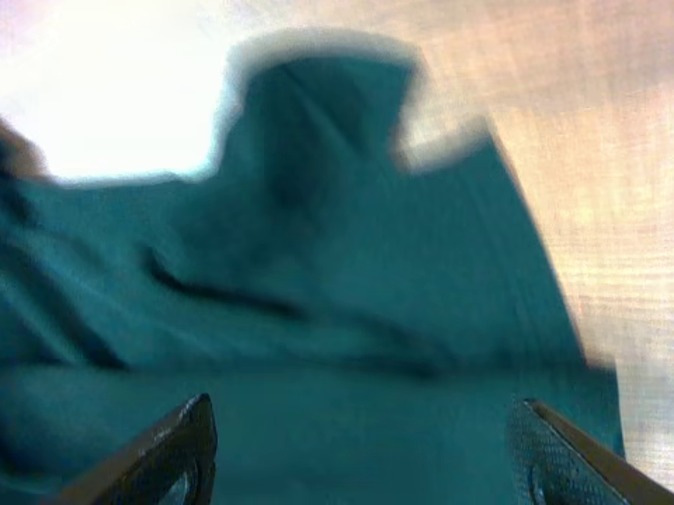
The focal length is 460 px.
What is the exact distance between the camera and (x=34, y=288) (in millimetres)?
289

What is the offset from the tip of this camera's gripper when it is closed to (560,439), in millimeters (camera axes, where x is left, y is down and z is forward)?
(-28, -5, -25)

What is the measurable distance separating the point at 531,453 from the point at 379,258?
12.3 cm

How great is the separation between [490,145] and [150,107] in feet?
0.63

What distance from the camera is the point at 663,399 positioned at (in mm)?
149

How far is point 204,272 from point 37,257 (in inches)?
5.22

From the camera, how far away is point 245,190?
214mm

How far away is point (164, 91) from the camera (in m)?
0.26

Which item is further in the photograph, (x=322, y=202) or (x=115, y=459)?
(x=322, y=202)

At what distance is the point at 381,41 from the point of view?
19.7 cm

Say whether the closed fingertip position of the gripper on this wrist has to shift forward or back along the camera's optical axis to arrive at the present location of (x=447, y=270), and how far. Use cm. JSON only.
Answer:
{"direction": "forward", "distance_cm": 8.9}

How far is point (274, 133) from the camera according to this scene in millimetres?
207

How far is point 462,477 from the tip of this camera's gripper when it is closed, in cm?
10.9

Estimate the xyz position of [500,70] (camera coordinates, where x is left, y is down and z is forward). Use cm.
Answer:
(-6.4, -7.1, 17.3)

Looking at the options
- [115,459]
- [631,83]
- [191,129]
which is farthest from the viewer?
[191,129]

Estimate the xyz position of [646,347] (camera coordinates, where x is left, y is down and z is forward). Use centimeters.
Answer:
(-10.9, 3.3, 15.1)

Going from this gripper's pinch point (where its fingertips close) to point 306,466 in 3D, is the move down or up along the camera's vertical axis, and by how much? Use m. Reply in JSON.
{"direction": "down", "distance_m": 0.063}

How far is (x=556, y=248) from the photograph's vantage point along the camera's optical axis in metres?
0.17

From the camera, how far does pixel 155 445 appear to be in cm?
7.1

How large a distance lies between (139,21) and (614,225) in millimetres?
268

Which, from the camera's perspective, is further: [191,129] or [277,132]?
[191,129]

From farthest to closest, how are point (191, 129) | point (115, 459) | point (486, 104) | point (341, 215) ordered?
1. point (191, 129)
2. point (341, 215)
3. point (486, 104)
4. point (115, 459)

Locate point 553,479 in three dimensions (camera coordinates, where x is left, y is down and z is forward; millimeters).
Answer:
(-36, 37, 72)

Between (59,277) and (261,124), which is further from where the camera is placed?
(59,277)

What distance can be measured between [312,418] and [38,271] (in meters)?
0.20

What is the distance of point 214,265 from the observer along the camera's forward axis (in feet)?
0.75

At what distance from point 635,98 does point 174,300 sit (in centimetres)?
22.0
